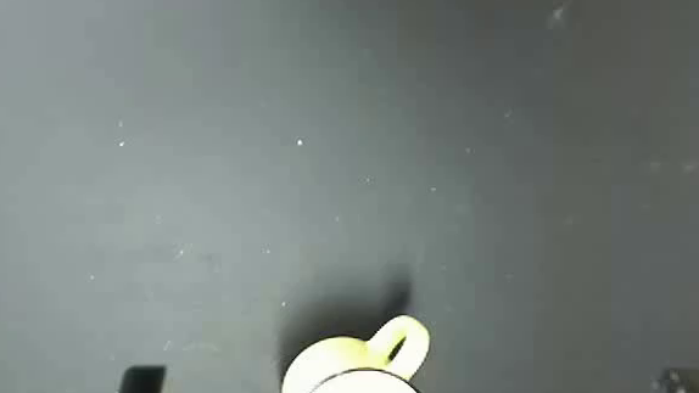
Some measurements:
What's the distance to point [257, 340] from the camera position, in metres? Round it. ~0.63 m
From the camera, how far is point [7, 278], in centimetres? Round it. ~60 cm
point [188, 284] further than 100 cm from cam no
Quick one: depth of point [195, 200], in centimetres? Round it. ~61 cm
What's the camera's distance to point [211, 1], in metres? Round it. ~0.59 m
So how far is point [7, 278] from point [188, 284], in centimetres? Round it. ~13 cm
